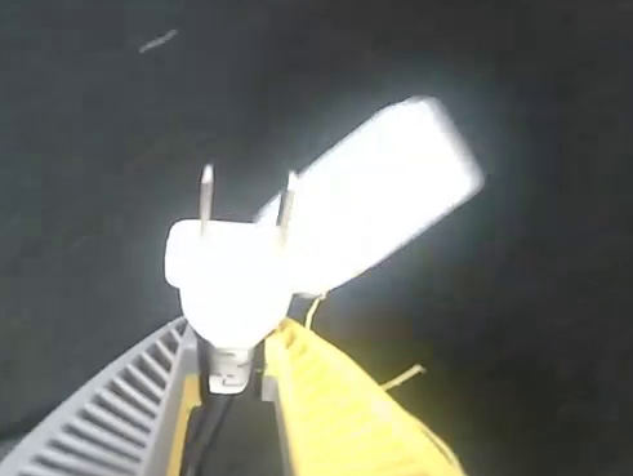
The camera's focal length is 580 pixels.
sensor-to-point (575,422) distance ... 189 mm.
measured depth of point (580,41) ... 176 mm.
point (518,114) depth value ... 177 mm.
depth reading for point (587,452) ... 191 mm.
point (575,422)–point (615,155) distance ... 82 mm.
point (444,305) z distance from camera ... 183 mm.
